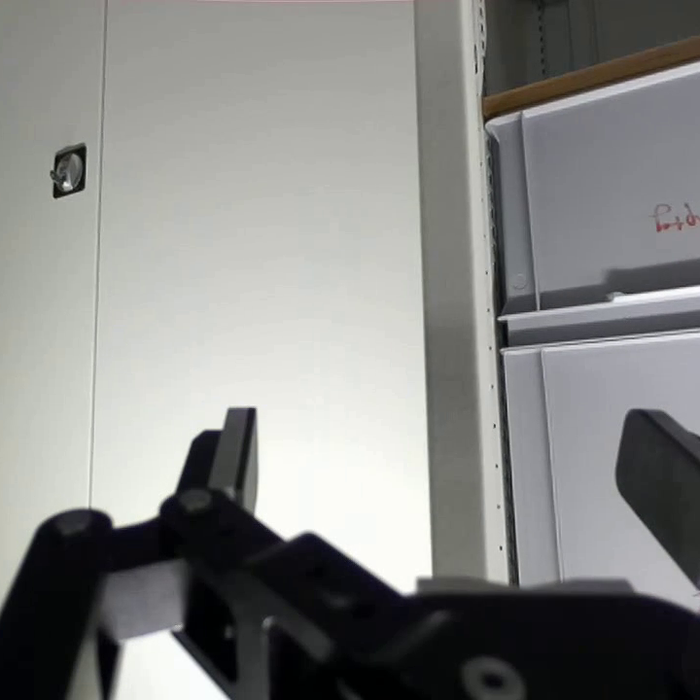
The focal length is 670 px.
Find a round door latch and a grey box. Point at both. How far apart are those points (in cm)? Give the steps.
Round door latch: pixel (69, 158), depth ≈ 126.2 cm
Grey box: pixel (683, 178), depth ≈ 75.9 cm
Gap across the image ≈ 89.3 cm
Depth gap = 126.2 − 75.9 = 50.3 cm
Total distance = √(gap across the image² + depth gap²) = √(89.3² + 50.3²) = 102.5 cm
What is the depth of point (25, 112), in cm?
134.4
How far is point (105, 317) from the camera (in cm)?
116.8
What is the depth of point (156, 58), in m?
1.17
